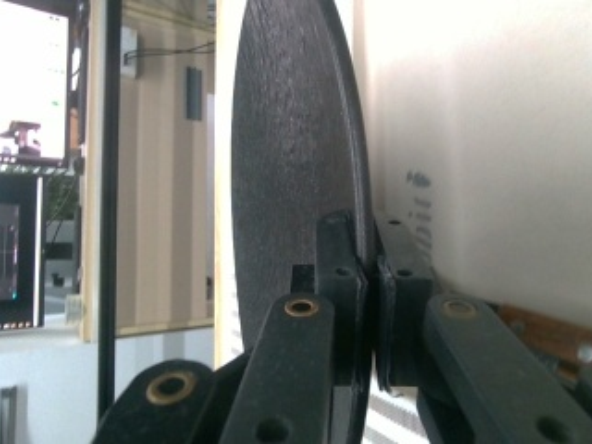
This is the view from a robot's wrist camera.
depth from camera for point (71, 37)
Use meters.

The camera is separated from point (71, 37) by 1.669 m.

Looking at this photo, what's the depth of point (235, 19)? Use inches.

The distance from the camera to point (235, 19) is 20.5 in.

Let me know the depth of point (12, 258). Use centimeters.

Point (12, 258) appears at a camera distance of 163.1 cm.

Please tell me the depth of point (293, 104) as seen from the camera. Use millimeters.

Point (293, 104) lies at roughly 169 mm from the camera.

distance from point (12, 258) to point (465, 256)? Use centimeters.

A straight line from point (12, 258) to point (465, 256) would be 187.0 cm long.

